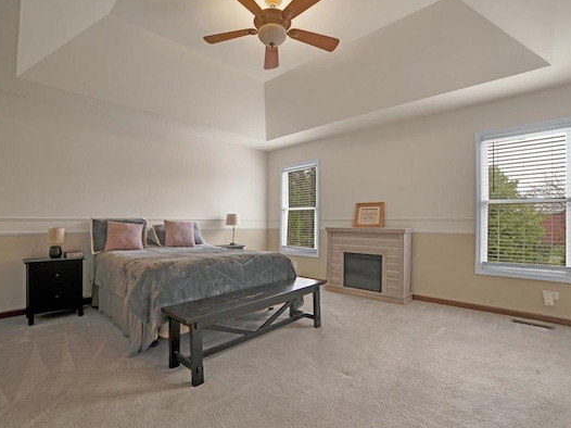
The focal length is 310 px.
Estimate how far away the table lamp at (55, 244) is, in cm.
353.5
